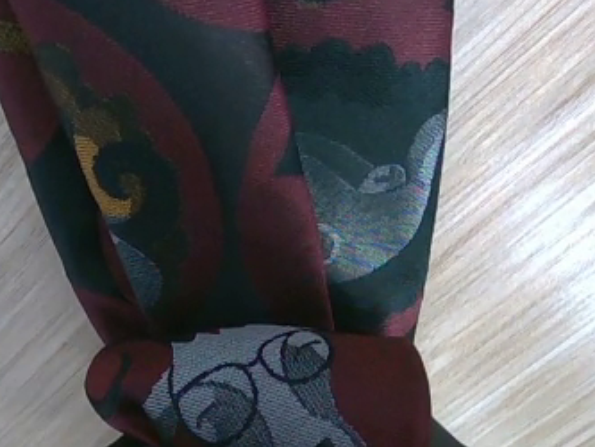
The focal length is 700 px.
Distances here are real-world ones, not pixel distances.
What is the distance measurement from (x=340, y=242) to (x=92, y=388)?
0.046 m

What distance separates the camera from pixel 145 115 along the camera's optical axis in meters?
0.101

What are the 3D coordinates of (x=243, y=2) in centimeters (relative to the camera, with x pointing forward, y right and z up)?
(9.4, -0.7, 2.8)

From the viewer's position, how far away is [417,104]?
10.6 cm

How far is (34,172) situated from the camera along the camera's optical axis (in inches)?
4.35

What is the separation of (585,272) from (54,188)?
0.108m

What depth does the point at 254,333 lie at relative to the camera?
105mm

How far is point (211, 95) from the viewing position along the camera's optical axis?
0.099 m

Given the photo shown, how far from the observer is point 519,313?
0.153 meters

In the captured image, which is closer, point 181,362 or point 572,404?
point 181,362

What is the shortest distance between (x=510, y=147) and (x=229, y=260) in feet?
0.183

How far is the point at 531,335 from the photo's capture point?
0.518ft

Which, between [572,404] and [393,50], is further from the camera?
[572,404]

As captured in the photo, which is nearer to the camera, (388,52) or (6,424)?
(388,52)

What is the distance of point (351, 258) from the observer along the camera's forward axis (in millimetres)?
116

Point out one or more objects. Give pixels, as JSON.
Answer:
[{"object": "tie", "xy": [267, 124]}]

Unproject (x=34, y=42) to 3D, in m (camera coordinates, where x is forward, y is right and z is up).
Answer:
(0.097, -0.035, 0.024)

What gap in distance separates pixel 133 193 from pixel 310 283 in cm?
3.1
